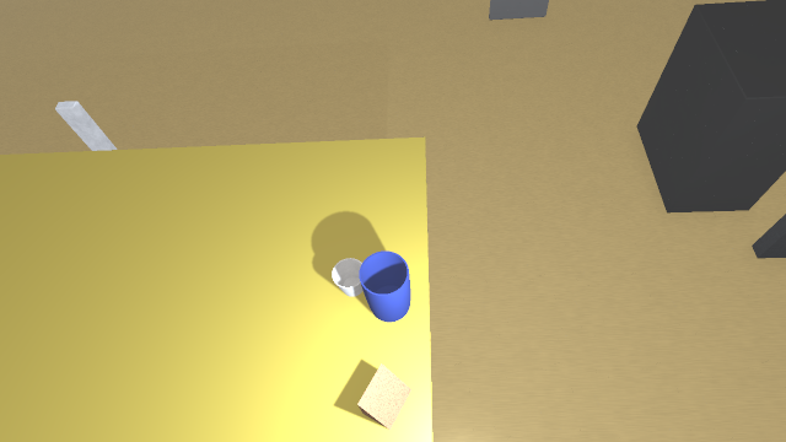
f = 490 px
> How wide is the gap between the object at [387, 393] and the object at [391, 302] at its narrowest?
0.122 m.
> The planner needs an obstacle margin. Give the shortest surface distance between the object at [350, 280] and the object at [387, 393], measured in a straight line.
0.201 m.
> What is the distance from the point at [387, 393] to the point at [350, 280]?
0.314 m.
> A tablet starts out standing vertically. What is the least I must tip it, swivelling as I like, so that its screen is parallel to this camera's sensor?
57 degrees.
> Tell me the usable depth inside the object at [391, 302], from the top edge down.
0.161 m.
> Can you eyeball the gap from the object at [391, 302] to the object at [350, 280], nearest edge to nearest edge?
0.012 m.
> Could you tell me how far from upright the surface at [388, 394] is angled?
39 degrees.
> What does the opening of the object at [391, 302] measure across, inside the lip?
0.103 m.
